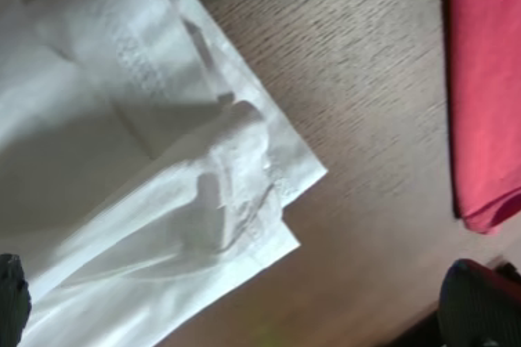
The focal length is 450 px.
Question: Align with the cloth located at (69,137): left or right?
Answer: left

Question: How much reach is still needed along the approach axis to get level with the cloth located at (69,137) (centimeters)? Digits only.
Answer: 5

